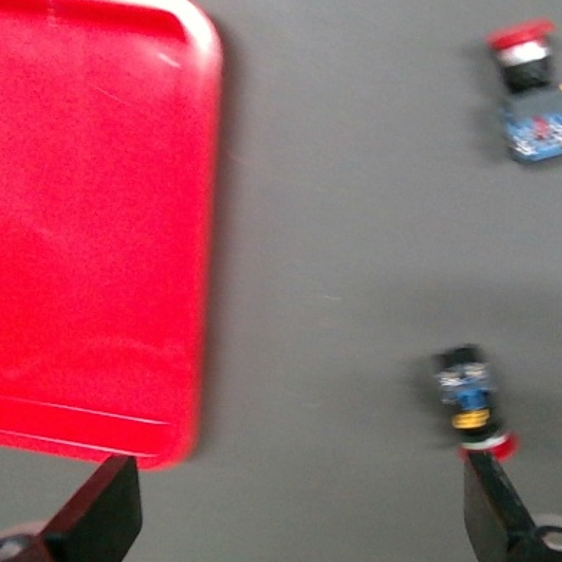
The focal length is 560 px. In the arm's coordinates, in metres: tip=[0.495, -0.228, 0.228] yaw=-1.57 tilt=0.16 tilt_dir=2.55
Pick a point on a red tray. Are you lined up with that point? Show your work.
Red tray: pixel (45, 111)
Spot straight below the gripper: (354, 294)
Error right in the image ~ -0.211 m
Error up in the image ~ 0.129 m
Image right, in the arm's axes = (cos(yaw), sin(yaw)) = (cos(-1.57), sin(-1.57)) = (0.001, -1.000)
Image up, in the arm's axes = (-sin(yaw), cos(yaw)) = (1.000, 0.001)
Move = error right * image right + error up * image up = -0.211 * (0.001, -1.000) + 0.129 * (1.000, 0.001) = (0.129, 0.211) m
New position = tip + move = (0.495, -0.228) + (0.129, 0.211) = (0.624, -0.017) m
Distance to move = sqrt(0.129**2 + 0.211**2) = 0.247 m
Lined up (within 0.02 m)? 0.247 >= 0.02, so no
